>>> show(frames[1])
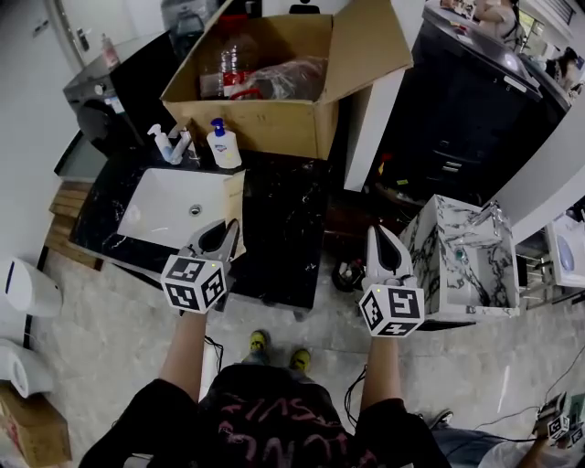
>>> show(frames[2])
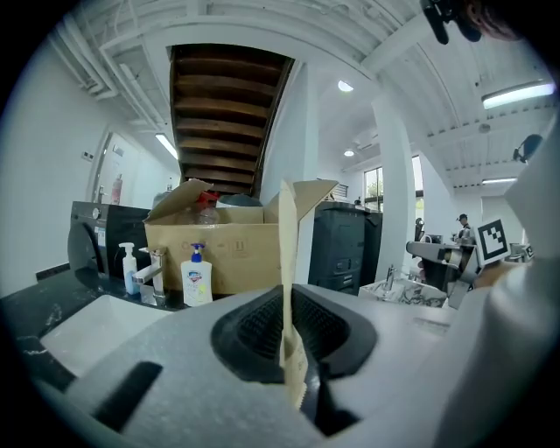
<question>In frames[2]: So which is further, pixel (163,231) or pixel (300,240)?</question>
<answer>Farther: pixel (300,240)</answer>
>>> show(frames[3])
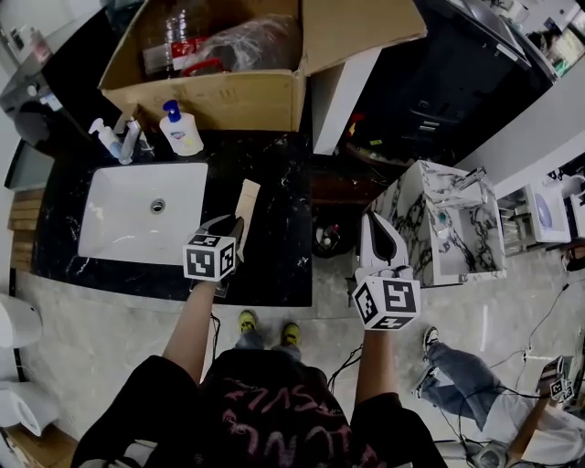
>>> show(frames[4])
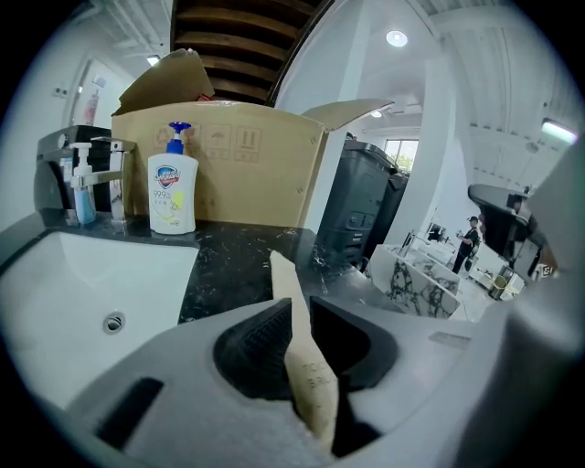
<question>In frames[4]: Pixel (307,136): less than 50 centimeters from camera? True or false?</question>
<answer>True</answer>
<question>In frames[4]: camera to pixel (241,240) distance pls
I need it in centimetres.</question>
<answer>Roughly 26.6 centimeters from the viewpoint.</answer>
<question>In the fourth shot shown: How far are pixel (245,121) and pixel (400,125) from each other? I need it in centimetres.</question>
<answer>Approximately 698.0 centimeters.</answer>
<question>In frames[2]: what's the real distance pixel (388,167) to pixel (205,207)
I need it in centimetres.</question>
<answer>My estimate is 152.5 centimeters.</answer>
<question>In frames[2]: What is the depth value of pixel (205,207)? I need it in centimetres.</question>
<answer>Roughly 71.8 centimeters.</answer>
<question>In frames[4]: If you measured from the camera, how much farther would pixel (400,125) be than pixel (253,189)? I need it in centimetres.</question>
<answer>Pixel (400,125) sits 359.0 centimeters further back.</answer>
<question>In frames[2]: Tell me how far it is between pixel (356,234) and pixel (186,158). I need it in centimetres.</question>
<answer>Best guess: 238.1 centimeters.</answer>
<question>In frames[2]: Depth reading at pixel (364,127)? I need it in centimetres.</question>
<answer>Estimated at 356.6 centimeters.</answer>
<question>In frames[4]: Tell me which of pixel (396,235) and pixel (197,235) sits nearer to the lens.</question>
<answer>Pixel (197,235), by the look of it.</answer>
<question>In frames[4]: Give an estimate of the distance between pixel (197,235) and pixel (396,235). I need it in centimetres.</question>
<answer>The distance is about 129.0 centimeters.</answer>
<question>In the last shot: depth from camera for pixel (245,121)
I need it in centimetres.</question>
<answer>It's 21.6 centimeters away.</answer>
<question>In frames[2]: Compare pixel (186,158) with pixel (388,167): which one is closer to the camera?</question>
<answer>Pixel (388,167) sits closer.</answer>
